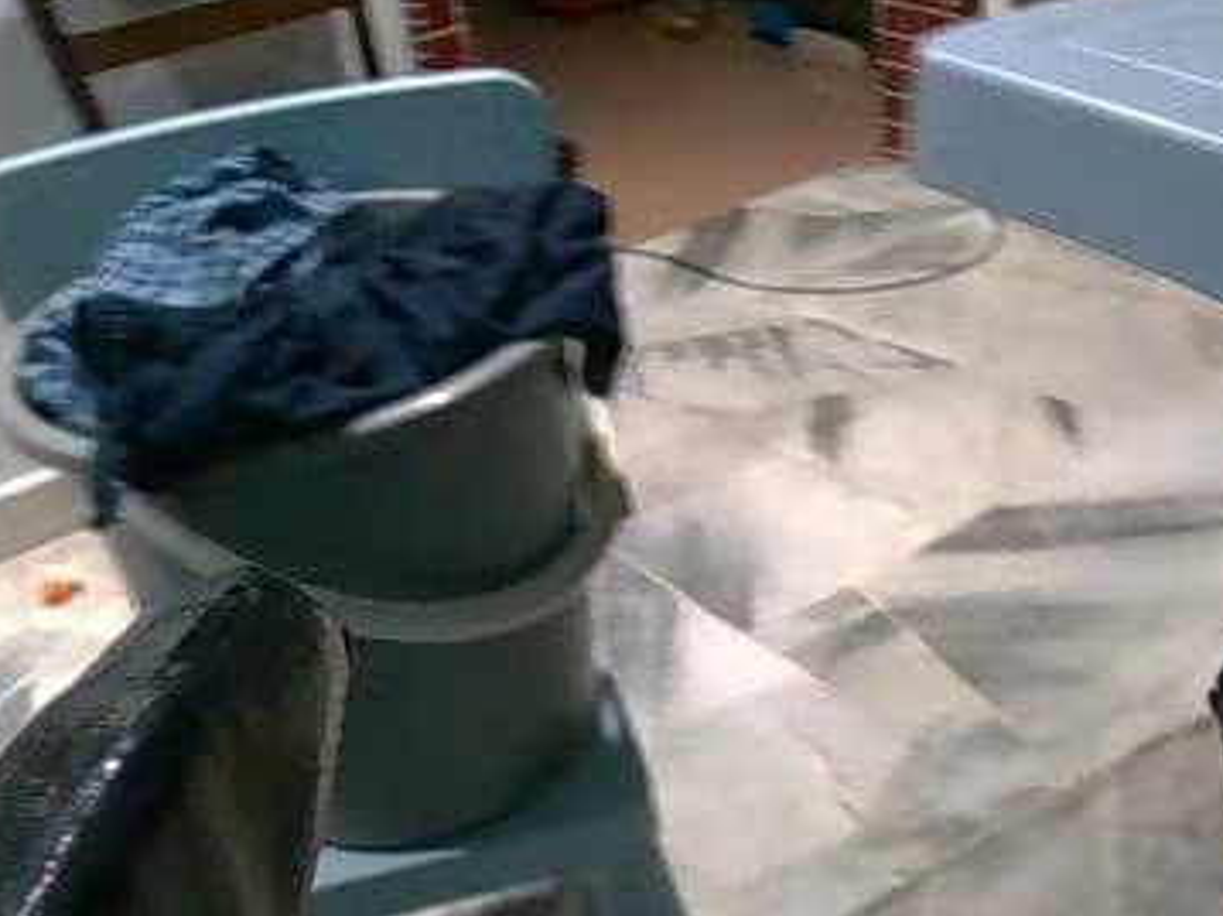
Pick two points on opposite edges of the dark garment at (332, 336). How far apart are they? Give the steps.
True span: about 26.3 cm
Edges: (96, 395), (610, 269)
Apparent span = sqrt((610 - 96)^2 + (395 - 269)^2) = 529 px
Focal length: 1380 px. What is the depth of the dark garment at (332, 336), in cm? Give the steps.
Distance from the camera = focal length * true span / apparent span = 1380 * 26.3 / 529 = 68.6 cm
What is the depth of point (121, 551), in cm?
72.4
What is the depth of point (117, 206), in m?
0.865
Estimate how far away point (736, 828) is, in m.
1.216
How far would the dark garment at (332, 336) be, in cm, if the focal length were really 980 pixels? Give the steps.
Distance from the camera = focal length * true span / apparent span = 980 * 26.3 / 529 = 48.7 cm
